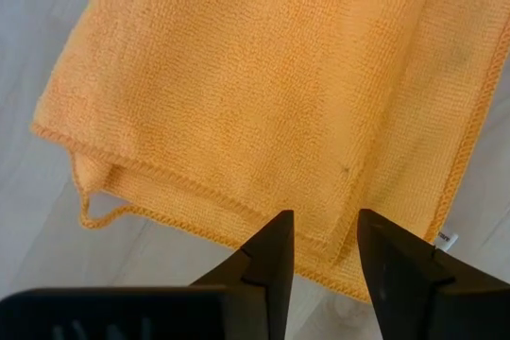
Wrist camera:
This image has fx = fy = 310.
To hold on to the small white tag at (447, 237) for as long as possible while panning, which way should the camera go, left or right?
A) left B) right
B)
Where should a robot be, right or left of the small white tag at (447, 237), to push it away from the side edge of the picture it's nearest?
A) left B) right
B)
